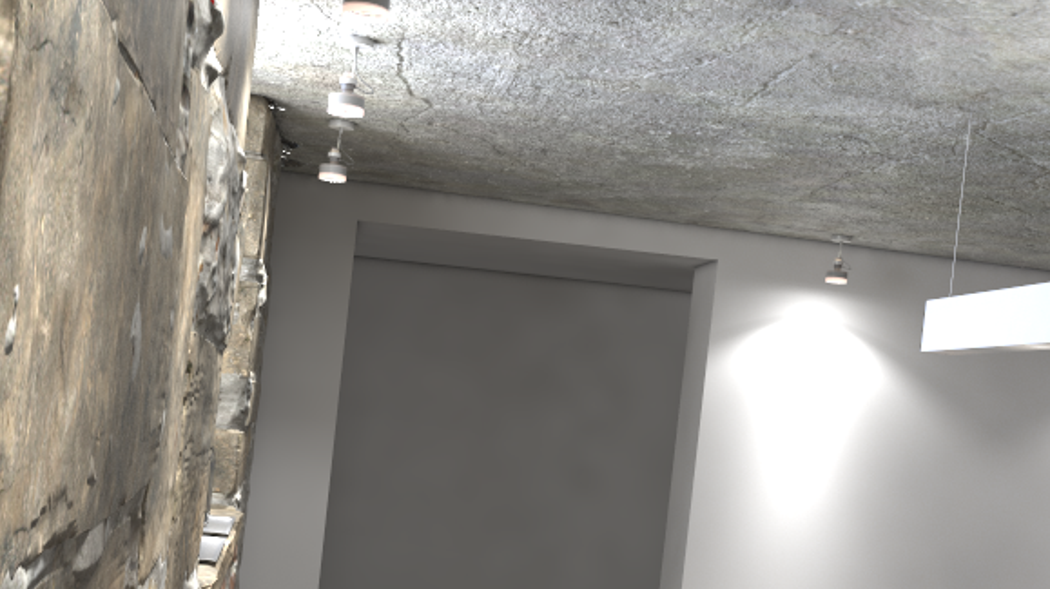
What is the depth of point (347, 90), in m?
3.35
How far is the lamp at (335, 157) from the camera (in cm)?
442.0
